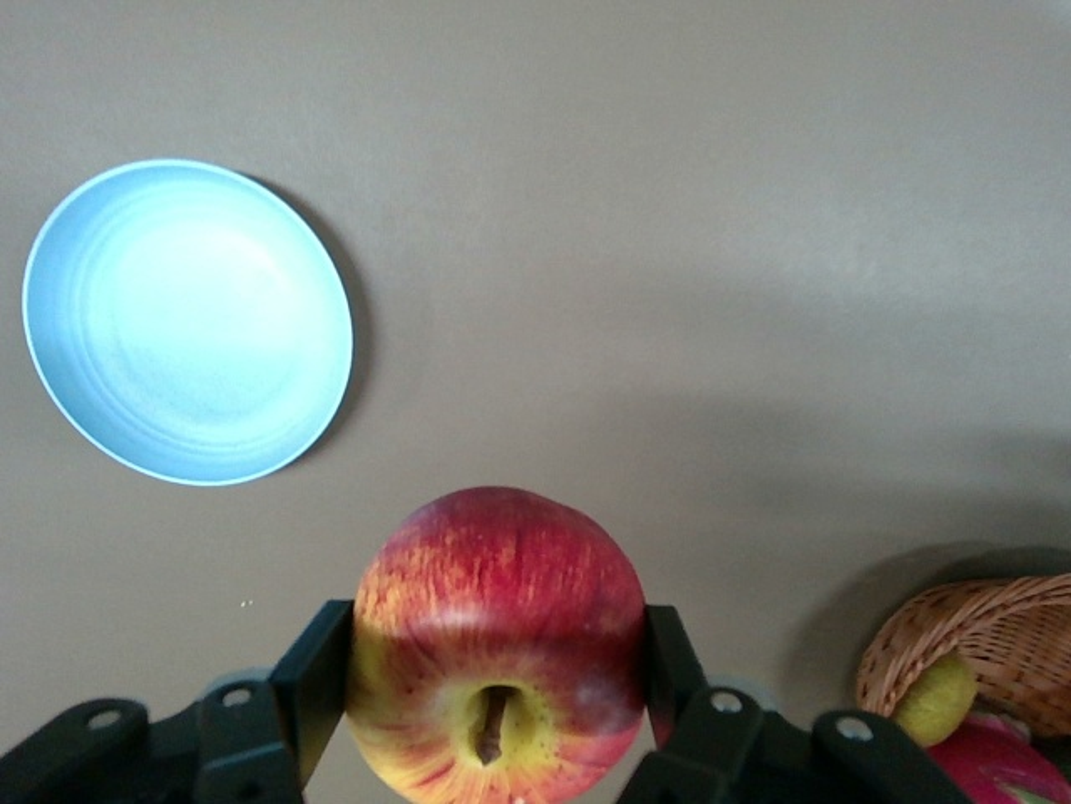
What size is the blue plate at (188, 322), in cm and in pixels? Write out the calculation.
Physical span ≈ 20.0 cm
Edges: (66, 200), (311, 445)
Span in the image = √((311 − 66)² + (445 − 200)²) = 346 px
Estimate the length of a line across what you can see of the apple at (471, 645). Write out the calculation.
Physical span ≈ 6.0 cm
Edges: (353, 645), (641, 645)
Span in the image = 641 − 353 = 288 px
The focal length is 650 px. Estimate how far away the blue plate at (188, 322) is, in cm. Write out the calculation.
Depth = focal length × physical span ÷ span in the image = 650 × 20.0 ÷ 346 = 37.6 cm
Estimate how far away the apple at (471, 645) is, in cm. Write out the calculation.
Depth = focal length × physical span ÷ span in the image = 650 × 6.0 ÷ 288 = 13.5 cm
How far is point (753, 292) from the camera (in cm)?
41.9
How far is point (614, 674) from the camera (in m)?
0.13
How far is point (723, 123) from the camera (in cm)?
39.4
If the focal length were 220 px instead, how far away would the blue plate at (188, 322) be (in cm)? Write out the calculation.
Depth = focal length × physical span ÷ span in the image = 220 × 20.0 ÷ 346 = 12.7 cm
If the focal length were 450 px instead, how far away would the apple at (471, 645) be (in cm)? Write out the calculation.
Depth = focal length × physical span ÷ span in the image = 450 × 6.0 ÷ 288 = 9.4 cm
